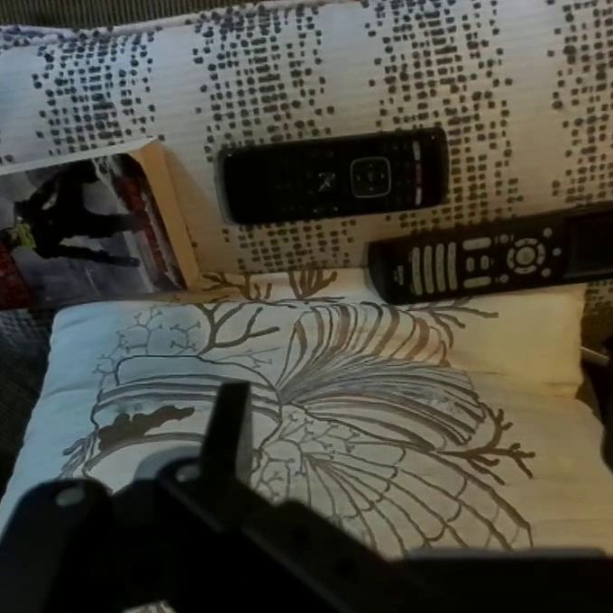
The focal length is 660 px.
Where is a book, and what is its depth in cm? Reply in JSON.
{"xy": [65, 231], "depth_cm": 47.2}
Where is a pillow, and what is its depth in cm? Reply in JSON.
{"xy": [425, 434], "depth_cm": 38.8}
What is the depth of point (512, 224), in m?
0.467
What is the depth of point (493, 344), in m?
0.472
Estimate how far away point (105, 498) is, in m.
0.108
